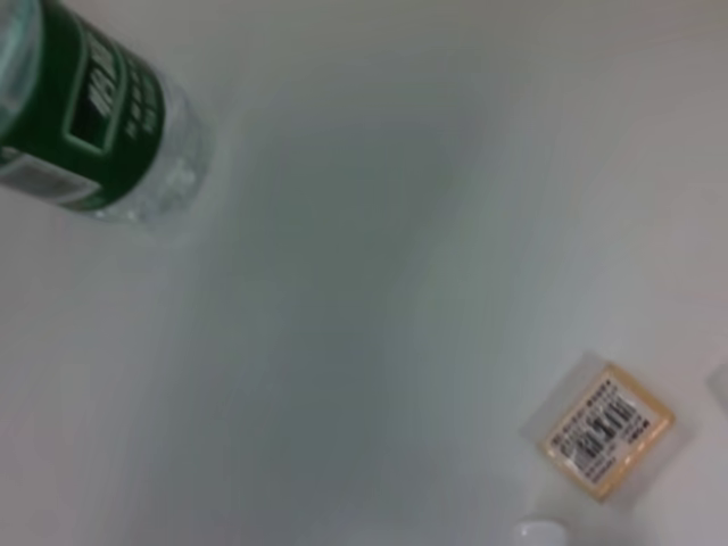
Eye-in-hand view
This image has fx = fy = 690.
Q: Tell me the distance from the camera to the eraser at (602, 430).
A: around 19.0 cm
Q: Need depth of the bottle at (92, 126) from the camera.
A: around 20.7 cm
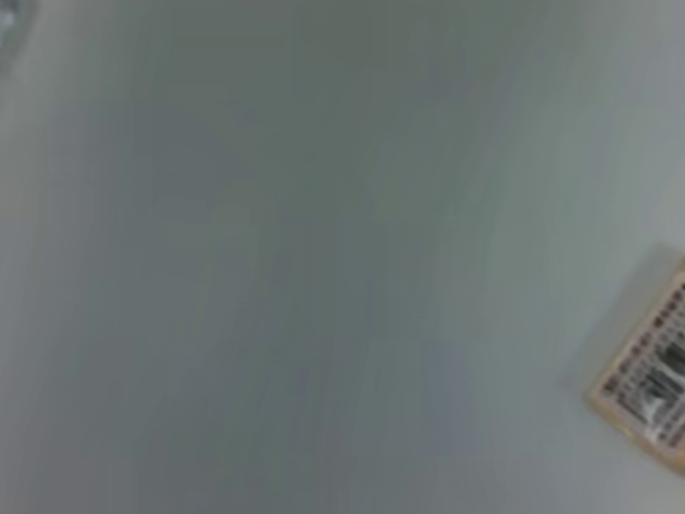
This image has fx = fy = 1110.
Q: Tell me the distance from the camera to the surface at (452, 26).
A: around 21.9 cm
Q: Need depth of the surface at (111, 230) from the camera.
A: around 24.7 cm
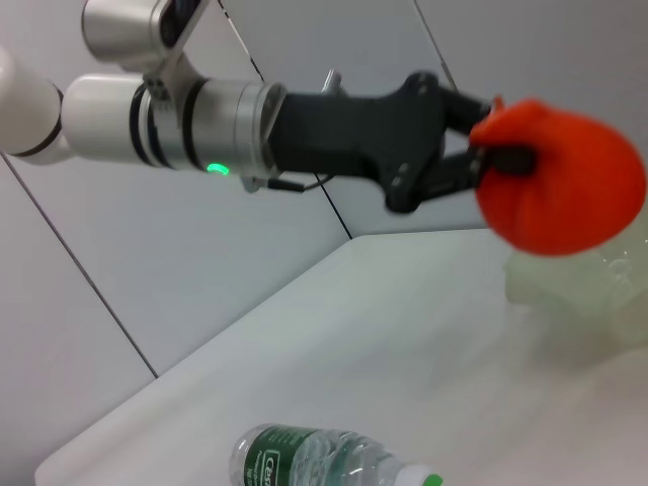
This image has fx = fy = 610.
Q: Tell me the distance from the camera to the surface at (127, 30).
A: around 35.4 cm
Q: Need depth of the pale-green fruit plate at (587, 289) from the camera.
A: around 50.4 cm
